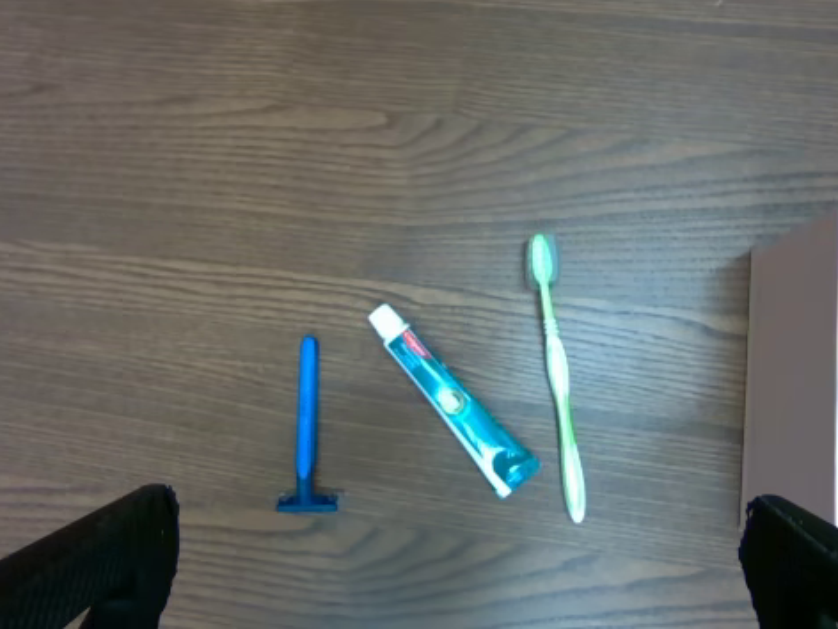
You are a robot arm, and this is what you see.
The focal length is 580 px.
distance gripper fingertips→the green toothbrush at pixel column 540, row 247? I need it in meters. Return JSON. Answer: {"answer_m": 0.295}
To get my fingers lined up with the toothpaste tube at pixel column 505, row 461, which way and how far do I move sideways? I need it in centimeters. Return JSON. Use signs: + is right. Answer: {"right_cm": 2.6}
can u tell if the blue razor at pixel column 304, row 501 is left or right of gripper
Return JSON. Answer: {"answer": "left"}
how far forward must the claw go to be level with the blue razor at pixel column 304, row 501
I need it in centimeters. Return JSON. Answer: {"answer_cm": 20.7}
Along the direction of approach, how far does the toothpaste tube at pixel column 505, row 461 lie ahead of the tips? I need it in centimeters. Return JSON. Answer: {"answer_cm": 21.9}
